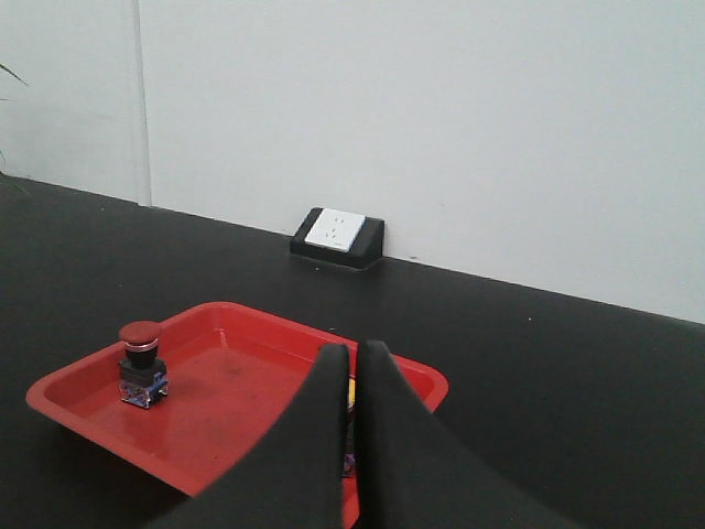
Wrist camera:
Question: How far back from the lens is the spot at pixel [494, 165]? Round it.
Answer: Estimated at 87 centimeters.

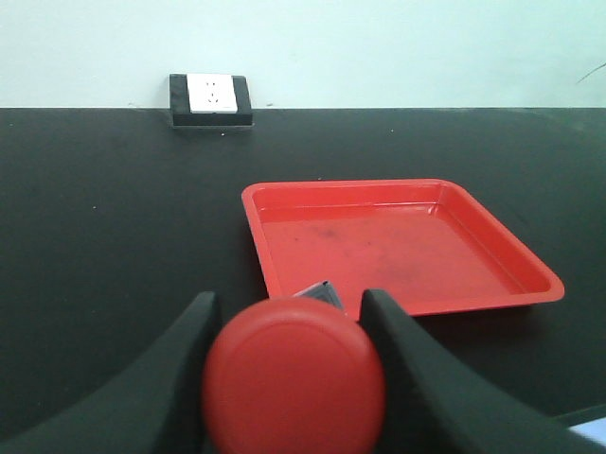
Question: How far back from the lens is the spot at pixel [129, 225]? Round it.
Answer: Estimated at 58 centimeters.

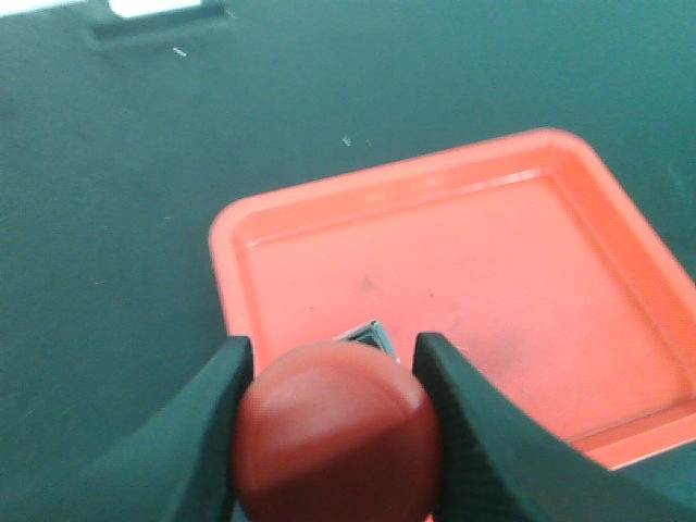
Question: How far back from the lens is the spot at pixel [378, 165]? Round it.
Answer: Estimated at 50 centimeters.

